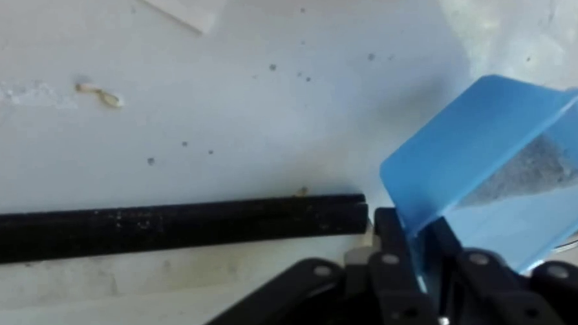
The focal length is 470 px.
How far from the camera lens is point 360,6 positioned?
0.164m

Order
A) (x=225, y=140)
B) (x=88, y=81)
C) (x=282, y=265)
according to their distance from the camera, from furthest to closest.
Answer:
(x=282, y=265)
(x=225, y=140)
(x=88, y=81)

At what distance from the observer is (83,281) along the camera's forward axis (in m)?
0.193

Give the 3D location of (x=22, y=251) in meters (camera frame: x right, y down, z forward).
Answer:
(-0.097, 0.033, 0.178)

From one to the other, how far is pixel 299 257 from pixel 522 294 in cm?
12.8

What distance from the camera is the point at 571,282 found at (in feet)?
0.357

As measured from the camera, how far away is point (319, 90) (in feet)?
0.585

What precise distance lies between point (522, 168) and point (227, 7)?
11.7 centimetres

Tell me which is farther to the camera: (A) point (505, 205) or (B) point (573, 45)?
(B) point (573, 45)

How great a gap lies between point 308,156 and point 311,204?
0.078 feet

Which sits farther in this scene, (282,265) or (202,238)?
(282,265)

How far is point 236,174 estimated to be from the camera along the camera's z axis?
19.1cm

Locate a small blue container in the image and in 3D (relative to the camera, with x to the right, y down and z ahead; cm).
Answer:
[481,132], at (6.3, -1.0, 15.2)

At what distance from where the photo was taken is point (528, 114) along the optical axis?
14.2cm

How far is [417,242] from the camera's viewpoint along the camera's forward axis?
152 millimetres

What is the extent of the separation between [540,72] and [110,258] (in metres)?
0.194

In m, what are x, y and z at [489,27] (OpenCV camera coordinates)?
(0.077, -0.052, 0.181)

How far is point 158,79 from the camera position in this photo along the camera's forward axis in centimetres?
16.2
